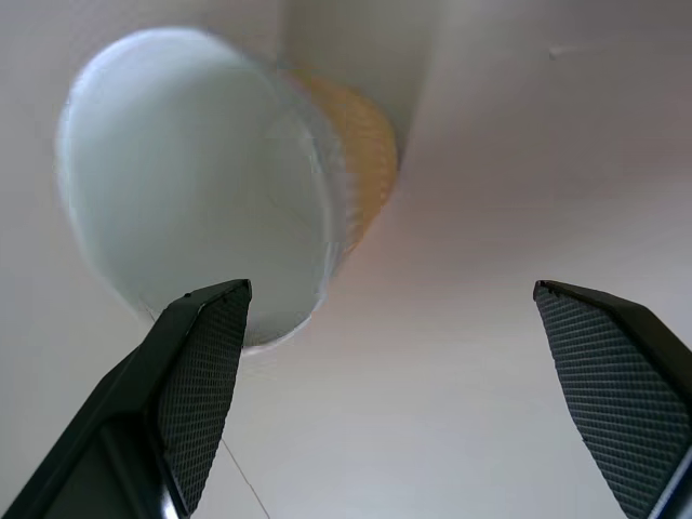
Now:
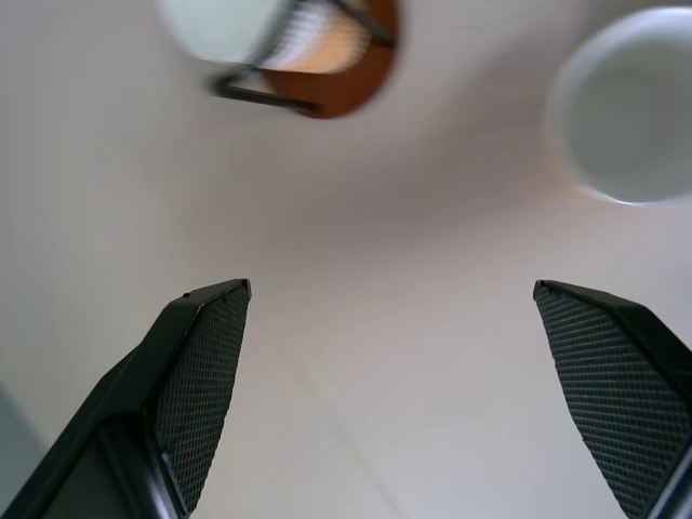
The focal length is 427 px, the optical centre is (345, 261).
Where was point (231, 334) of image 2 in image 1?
on the gripper
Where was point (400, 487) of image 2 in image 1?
out of view
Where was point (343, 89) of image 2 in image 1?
out of view
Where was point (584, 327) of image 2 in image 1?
on the gripper
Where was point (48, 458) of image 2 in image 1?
on the gripper
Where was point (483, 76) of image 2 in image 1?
out of view
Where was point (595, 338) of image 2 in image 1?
on the gripper
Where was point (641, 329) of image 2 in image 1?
on the gripper
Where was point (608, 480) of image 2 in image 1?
on the gripper
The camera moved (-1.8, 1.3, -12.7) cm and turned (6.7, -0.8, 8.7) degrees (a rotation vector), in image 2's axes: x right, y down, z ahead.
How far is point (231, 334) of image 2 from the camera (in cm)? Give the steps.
Same point in image 1: it moves with the camera, so can't triangulate
Depth by eye ≈ 9.1 cm
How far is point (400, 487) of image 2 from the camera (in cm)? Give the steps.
Same point in image 1: out of view, so can't triangulate
Depth by eye ≈ 37.7 cm
